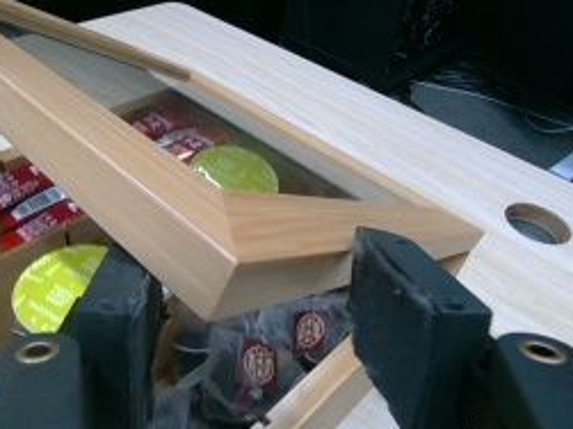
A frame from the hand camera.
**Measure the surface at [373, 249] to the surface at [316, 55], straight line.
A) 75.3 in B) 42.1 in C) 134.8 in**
A

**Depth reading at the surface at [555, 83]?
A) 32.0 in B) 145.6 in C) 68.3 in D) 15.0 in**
C

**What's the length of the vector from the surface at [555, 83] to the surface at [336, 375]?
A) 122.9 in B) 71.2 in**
B

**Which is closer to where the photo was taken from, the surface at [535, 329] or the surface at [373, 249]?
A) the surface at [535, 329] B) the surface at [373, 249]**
B

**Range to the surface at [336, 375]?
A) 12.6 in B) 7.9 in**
B

